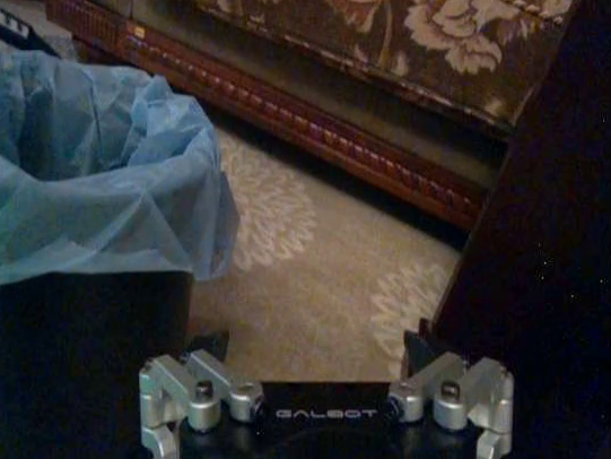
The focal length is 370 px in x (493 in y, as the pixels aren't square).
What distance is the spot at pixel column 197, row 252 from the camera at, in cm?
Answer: The camera is 33.3 cm from the spot at pixel column 197, row 252.
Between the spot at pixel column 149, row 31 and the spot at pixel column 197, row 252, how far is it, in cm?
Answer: The distance is about 79.6 cm.
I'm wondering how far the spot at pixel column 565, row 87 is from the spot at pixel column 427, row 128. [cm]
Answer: Just about 41.2 cm.
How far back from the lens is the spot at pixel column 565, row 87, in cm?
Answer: The spot at pixel column 565, row 87 sits about 43.1 cm away.
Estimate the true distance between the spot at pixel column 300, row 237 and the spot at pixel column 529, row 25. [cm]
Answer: My estimate is 52.9 cm.
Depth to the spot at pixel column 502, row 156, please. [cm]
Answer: That's 81.6 cm.
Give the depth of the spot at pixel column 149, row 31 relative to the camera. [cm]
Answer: It's 94.2 cm away.
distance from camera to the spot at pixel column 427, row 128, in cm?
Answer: Close to 84.0 cm.
